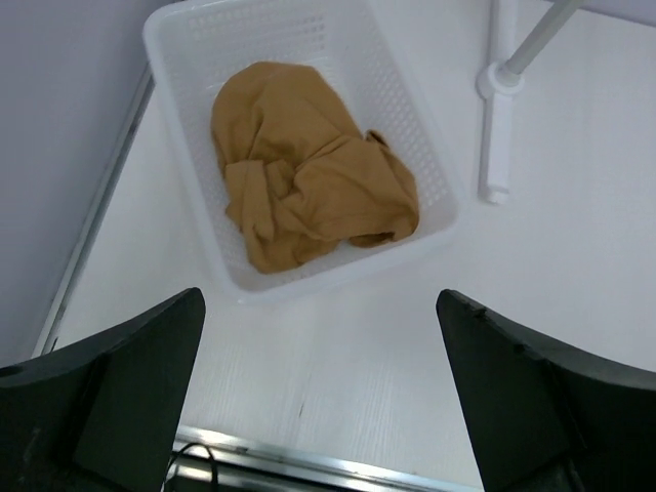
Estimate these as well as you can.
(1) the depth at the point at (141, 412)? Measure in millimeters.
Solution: 99 millimeters
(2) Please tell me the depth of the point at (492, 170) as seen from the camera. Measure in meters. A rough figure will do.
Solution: 0.51 meters
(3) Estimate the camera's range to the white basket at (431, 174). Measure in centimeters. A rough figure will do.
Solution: 43 centimeters
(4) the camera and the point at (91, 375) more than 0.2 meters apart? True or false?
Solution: False
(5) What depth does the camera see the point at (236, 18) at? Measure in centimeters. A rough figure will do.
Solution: 46 centimeters
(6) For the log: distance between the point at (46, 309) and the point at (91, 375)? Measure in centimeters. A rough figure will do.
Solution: 48 centimeters
